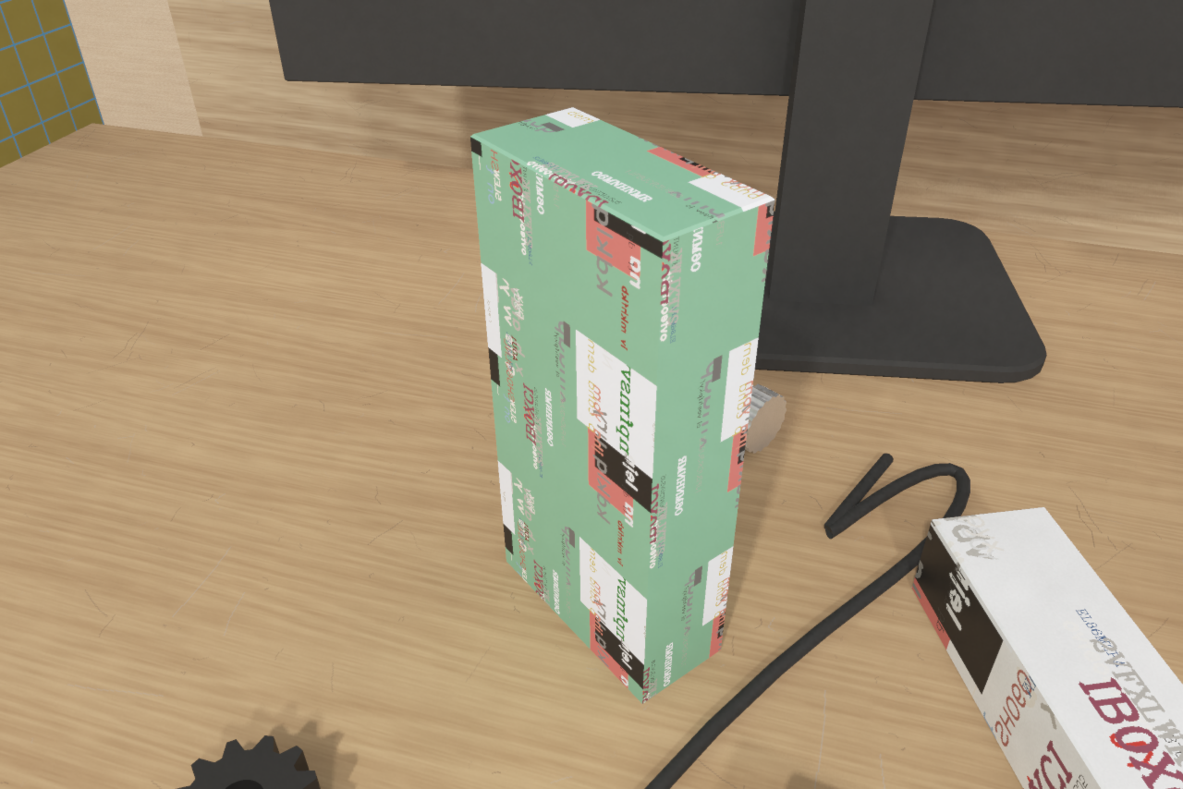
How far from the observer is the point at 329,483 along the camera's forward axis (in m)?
0.403

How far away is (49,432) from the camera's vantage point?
17.02 inches

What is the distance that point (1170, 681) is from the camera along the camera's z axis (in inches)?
10.81

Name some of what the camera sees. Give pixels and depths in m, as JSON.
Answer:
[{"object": "box", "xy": [620, 380], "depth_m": 0.246}]

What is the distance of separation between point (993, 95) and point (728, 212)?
0.305 meters

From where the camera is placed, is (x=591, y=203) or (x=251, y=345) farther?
(x=251, y=345)

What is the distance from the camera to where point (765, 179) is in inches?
30.37

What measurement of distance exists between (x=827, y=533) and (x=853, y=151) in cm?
19.4

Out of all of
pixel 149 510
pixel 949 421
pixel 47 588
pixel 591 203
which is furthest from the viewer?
pixel 949 421

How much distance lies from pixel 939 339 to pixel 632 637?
0.262 meters

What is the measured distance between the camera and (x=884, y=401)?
1.471 feet

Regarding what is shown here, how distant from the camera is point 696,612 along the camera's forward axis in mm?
305

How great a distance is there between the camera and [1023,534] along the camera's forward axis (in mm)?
324

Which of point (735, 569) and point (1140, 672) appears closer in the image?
point (1140, 672)

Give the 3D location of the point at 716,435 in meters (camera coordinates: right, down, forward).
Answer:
(0.035, 0.012, 0.262)

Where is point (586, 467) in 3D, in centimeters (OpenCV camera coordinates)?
(-0.2, 2.2, 28.1)

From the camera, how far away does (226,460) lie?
16.36 inches

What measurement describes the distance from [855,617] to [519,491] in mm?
132
